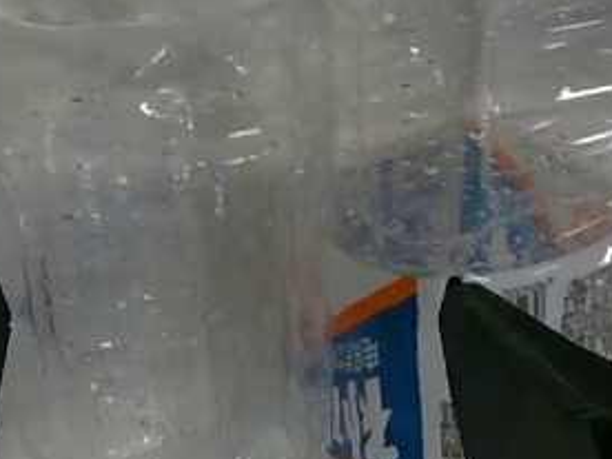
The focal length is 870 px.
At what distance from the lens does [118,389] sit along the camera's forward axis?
7.68 inches

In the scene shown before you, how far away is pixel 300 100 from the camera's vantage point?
18.8 centimetres

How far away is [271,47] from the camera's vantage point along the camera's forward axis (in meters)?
0.182

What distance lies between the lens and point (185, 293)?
190 millimetres

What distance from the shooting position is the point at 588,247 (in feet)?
0.550

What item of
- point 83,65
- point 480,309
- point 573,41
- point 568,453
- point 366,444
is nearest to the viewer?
point 568,453

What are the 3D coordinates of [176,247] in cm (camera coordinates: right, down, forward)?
(-2.8, 0.4, 18.4)

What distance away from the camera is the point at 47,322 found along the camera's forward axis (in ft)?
0.601

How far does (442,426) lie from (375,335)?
23 mm

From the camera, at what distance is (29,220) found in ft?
0.566

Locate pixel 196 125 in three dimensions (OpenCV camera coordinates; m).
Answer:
(-0.023, -0.022, 0.177)

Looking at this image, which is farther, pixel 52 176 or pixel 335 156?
pixel 335 156

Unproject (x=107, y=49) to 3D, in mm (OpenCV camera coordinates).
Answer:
(-39, -35, 166)

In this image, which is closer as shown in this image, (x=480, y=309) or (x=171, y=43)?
(x=480, y=309)

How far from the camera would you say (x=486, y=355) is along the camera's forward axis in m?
0.124

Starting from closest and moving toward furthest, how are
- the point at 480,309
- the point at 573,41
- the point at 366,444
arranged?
the point at 480,309 < the point at 366,444 < the point at 573,41

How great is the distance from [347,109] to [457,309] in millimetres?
68

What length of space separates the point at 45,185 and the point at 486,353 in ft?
0.307

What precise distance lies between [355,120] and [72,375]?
0.085 m

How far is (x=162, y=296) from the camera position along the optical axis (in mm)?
188

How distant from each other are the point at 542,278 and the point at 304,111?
0.201ft

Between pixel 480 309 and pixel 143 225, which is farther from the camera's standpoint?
pixel 143 225

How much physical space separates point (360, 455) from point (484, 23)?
0.104 metres
